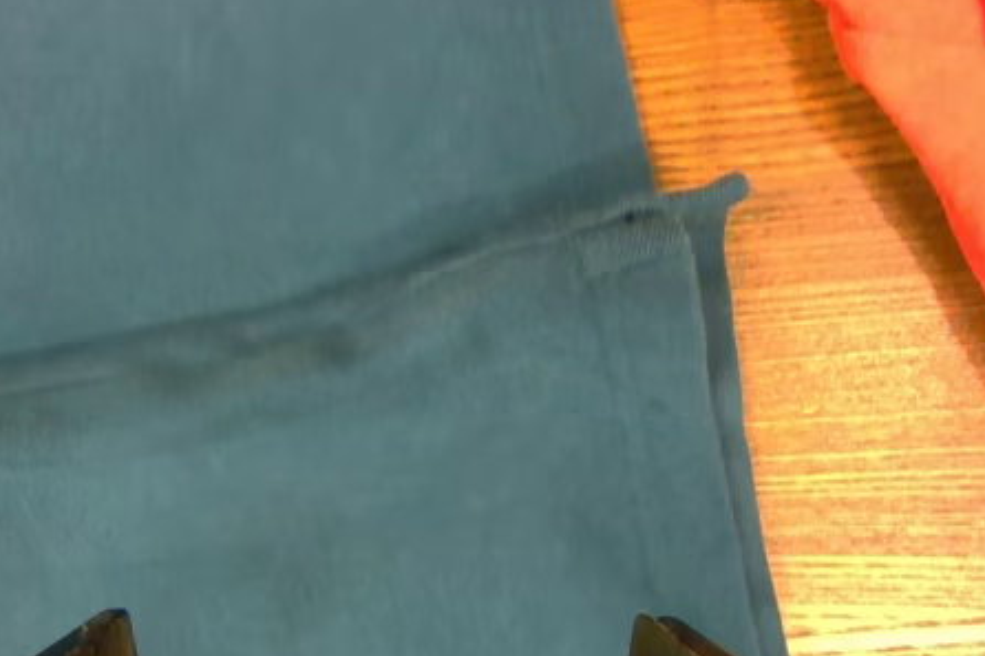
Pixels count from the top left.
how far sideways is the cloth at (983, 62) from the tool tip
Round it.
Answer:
Right: 13 centimetres.
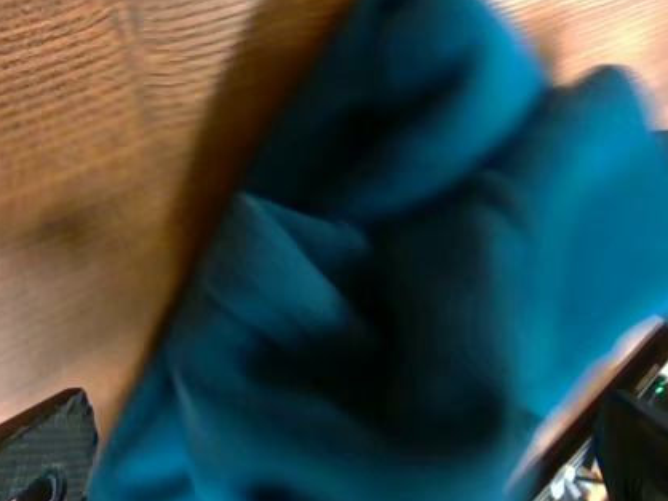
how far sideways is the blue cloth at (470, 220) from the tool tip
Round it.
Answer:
Right: 3 centimetres.
